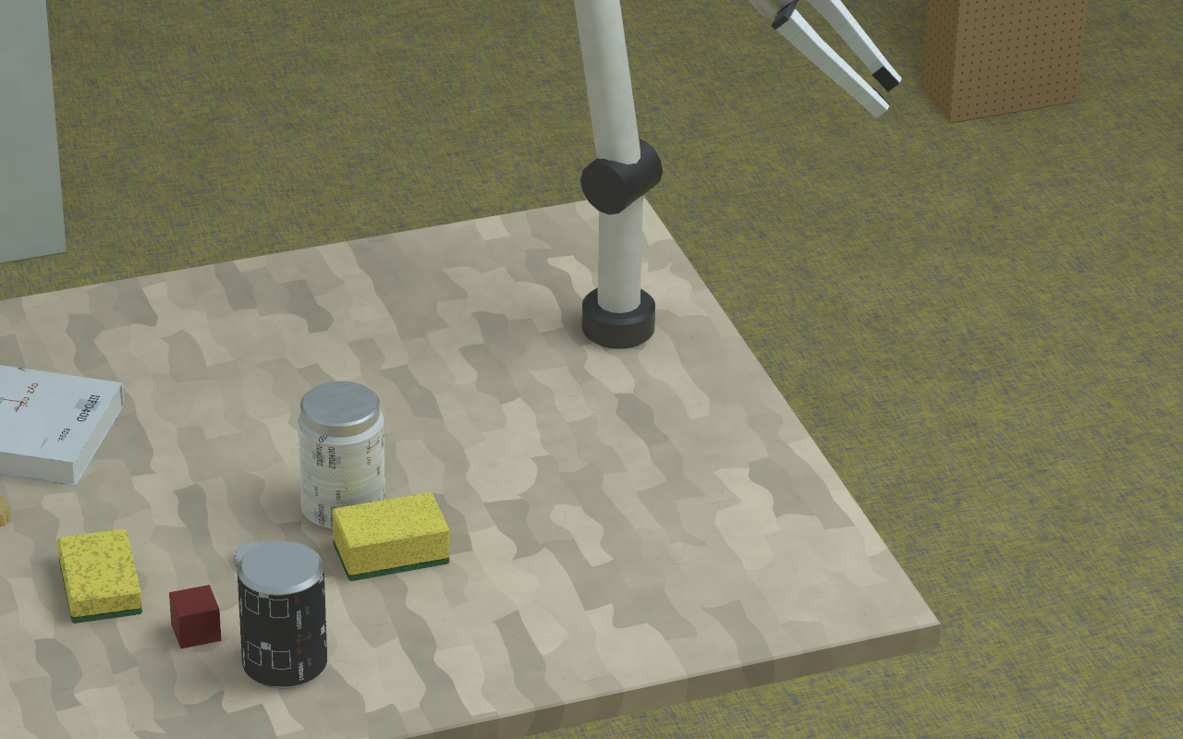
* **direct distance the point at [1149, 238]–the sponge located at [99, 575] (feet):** 7.6
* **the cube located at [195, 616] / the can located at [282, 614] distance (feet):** 0.4
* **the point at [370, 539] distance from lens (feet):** 10.4
